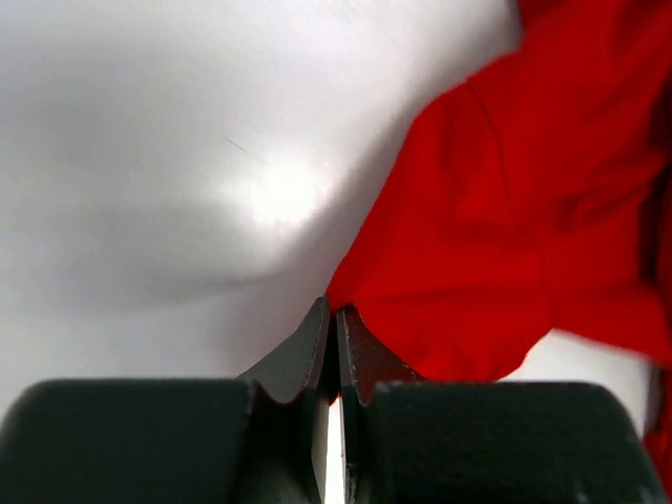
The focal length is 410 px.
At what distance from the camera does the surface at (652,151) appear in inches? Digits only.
8.6
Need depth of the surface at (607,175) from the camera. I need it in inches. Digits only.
8.4
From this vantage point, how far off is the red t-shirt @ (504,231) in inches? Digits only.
7.8
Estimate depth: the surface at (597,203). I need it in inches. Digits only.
8.6
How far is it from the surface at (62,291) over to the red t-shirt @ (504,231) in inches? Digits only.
7.3
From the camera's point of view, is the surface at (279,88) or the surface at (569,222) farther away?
surface at (569,222)
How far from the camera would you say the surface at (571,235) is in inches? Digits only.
8.5
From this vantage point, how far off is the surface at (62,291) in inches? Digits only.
5.5
